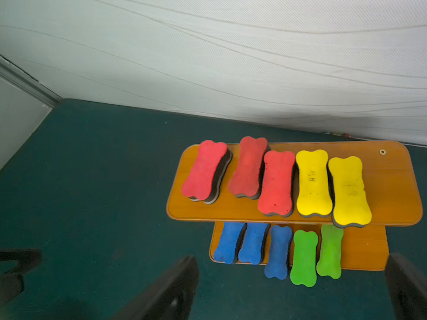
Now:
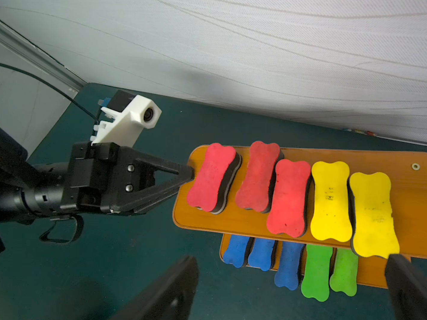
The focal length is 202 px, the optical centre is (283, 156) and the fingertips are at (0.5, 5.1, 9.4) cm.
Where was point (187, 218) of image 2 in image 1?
[181, 210]
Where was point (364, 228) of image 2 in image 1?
[342, 201]
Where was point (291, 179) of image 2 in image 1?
[278, 166]
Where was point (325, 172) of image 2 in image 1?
[307, 159]
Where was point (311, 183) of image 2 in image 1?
[296, 170]
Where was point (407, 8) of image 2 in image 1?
[366, 26]
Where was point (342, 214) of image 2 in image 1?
[323, 192]
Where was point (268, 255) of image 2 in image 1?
[257, 250]
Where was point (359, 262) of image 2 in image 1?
[342, 247]
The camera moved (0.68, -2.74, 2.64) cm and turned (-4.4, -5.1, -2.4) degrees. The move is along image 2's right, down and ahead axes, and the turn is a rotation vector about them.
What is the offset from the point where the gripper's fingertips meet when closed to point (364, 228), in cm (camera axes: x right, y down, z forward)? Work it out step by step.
In image 1: (342, 201)
Lens distortion: small
Without the rotation = (342, 201) rotated by (4.4, 5.1, 2.4) degrees = (359, 189)
Parallax in y = 189 − 228 = -39 px
Pixels from centre = 189 − 156 = 33 px
Depth = (focal length × move down − pixels from centre × move ahead) / parallax = (202 × (-2.74) − 33 × 2.64) / (-39) = (-553.48 − 87.12) / (-39) = -640.6 / (-39) = 16.4 cm
Right of the camera ≈ 6.6 cm
Down from the camera ≈ 5.5 cm
Offset = (right, down, depth) − fingertips = (6.6, 5.5, 16.4) − (0.5, 5.1, 9.4) = (6.1, 0.4, 7.0) cm
Would closing now pinch that exact spot? no
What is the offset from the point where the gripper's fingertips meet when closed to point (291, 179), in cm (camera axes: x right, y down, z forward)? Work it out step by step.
In image 1: (278, 166)
Lens distortion: small
Without the rotation = (278, 166) rotated by (4.4, 5.1, 2.4) degrees = (296, 151)
Parallax in y = 151 − 179 = -28 px
Pixels from centre = 151 − 156 = -5 px
Depth = (focal length × move down − pixels from centre × move ahead) / parallax = (202 × (-2.74) − (-5) × 2.64) / (-28) = (-553.48 − (-13.2)) / (-28) = -540.28 / (-28) = 19.3 cm
Right of the camera = (x − centre x) × depth / focal length = (291 − 283) × 19.3 / 202 = 0.8 cm
Down from the camera = (y − centre y) × depth / focal length = (179 − 156) × 19.3 / 202 = 2.2 cm
Offset = (right, down, depth) − fingertips = (0.8, 2.2, 19.3) − (0.5, 5.1, 9.4) = (0.3, -2.9, 9.9) cm
Would closing now pinch that exact spot? no
